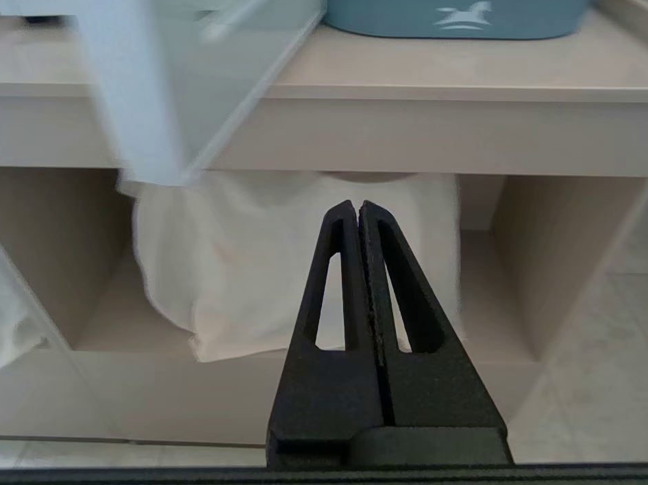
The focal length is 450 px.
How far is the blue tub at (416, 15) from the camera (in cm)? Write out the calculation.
Actual size ≈ 29.5 cm
Edges: (327, 15), (581, 15)
Size in pixels = 581 − 327 = 254 px
Distance = focal length × actual size ÷ size in pixels = 450 × 29.5 ÷ 254 = 52.3 cm
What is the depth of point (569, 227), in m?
0.669
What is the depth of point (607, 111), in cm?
43.7
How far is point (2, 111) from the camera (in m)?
0.451
